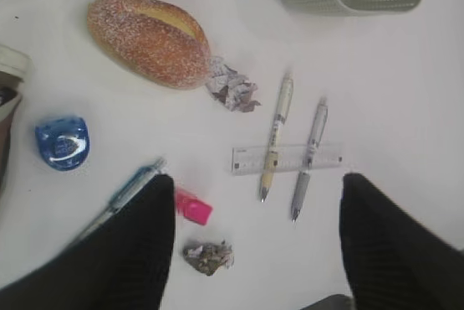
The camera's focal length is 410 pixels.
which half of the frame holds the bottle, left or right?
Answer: left
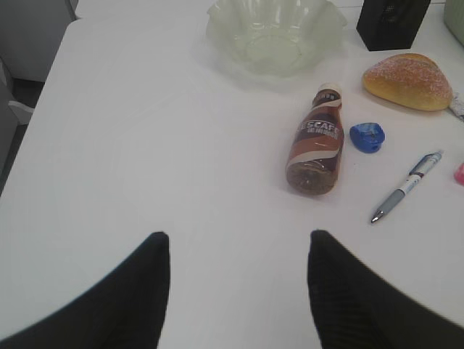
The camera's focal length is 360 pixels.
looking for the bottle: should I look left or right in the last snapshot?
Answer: right
